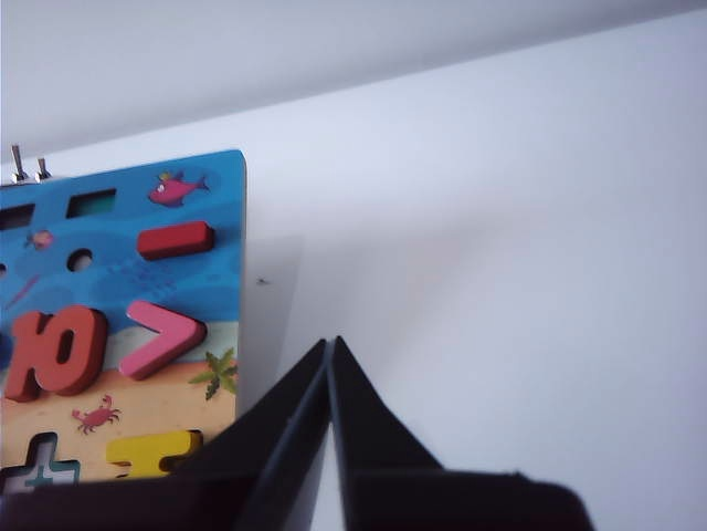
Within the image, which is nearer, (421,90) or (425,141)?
(425,141)

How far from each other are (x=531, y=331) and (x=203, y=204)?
0.17 m

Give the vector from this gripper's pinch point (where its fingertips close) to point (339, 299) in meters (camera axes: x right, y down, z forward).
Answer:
(-0.004, -0.005, 0.149)

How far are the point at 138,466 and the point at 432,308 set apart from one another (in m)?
0.15

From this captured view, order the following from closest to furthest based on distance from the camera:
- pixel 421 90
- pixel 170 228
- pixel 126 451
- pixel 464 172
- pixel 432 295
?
1. pixel 126 451
2. pixel 170 228
3. pixel 432 295
4. pixel 464 172
5. pixel 421 90

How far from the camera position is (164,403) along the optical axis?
0.20 meters

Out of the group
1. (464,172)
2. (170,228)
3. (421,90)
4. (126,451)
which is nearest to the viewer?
(126,451)

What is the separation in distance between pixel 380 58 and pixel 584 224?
323 millimetres

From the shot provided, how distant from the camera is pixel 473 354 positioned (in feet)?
0.79

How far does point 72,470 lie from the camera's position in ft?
0.64

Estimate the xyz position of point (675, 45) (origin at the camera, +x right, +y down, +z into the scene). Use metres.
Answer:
(0.252, -0.176, 0.403)

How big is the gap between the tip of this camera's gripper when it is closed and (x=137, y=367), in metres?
0.10

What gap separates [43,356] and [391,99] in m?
0.35

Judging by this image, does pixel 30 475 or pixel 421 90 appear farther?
pixel 421 90

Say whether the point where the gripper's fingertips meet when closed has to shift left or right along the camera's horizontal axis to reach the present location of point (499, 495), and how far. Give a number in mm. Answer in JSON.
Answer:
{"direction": "right", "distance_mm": 25}

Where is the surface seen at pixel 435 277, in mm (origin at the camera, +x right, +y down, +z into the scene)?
(42, 7, 281)

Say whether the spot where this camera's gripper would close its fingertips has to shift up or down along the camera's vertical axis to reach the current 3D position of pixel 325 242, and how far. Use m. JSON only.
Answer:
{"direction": "up", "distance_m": 0.039}

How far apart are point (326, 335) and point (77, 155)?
1.409 ft

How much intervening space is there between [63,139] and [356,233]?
1.392 ft

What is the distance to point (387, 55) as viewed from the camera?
52.0 cm

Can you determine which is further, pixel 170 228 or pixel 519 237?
pixel 519 237

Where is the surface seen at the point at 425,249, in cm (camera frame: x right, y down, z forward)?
(3.9, -0.9, 29.9)

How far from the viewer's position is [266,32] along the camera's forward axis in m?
0.50

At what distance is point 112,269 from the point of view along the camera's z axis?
0.23m

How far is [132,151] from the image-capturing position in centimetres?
52.7

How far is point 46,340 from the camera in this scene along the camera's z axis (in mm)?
213

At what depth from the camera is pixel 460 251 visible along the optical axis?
290mm
